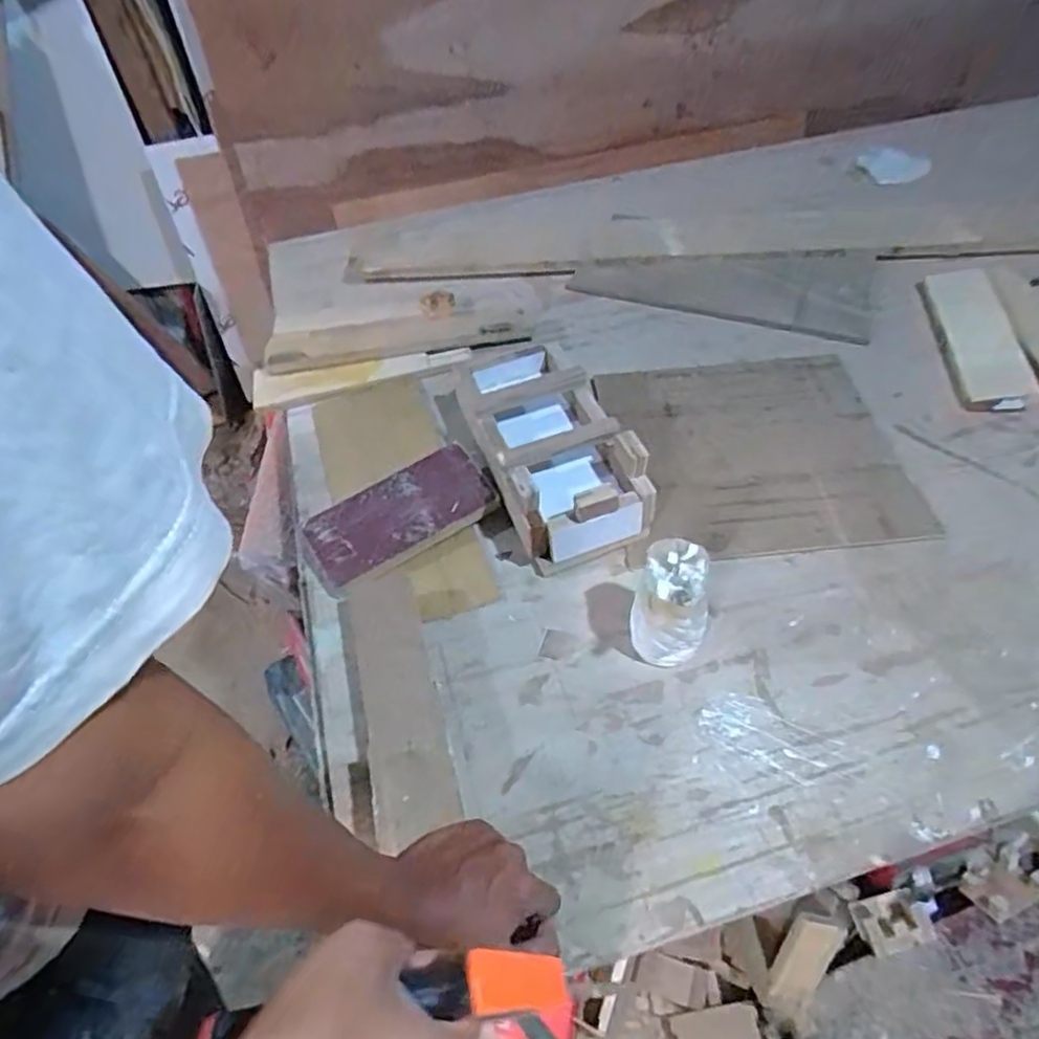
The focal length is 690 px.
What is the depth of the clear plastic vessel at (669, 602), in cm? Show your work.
Edge pixels: (679, 539), (662, 668)
Physical size ~ 11.5 cm
Apparent size = sqrt((679 - 662)**2 + (668 - 539)**2) = 130 px
Depth = focal length * physical size / apparent size = 690 * 11.5 / 130 = 61.0 cm
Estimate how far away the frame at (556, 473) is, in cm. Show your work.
Edge pixels: (516, 350), (605, 554)
Physical size ~ 25.0 cm
Apparent size = sqrt((605 - 516)**2 + (554 - 350)**2) = 223 px
Depth = focal length * physical size / apparent size = 690 * 25.0 / 223 = 77.4 cm
